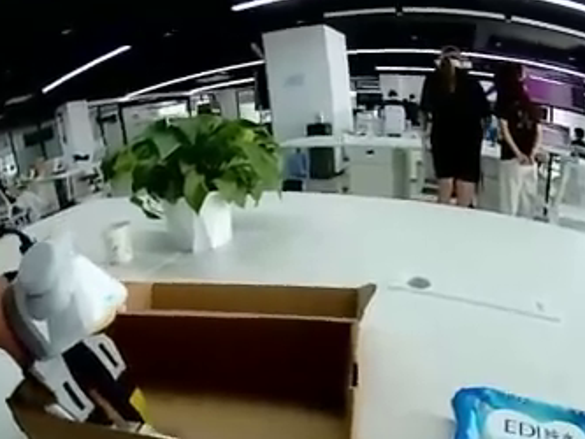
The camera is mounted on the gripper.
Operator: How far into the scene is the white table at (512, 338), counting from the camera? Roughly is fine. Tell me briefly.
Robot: Estimated at 0.4 m.
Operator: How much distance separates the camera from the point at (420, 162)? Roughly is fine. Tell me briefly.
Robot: About 3.3 m.
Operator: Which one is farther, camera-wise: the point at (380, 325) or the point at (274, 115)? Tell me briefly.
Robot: The point at (274, 115), I'd say.
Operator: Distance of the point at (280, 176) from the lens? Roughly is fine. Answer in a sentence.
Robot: I'd estimate 0.8 m.
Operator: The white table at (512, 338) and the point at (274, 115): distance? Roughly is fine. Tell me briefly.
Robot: About 5.8 m apart.
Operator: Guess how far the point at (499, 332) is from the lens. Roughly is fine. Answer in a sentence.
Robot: It's roughly 0.4 m from the lens.
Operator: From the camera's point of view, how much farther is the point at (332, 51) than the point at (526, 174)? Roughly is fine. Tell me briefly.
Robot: 3.0 m, approximately.
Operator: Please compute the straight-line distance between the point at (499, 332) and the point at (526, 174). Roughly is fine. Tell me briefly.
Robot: About 2.6 m.
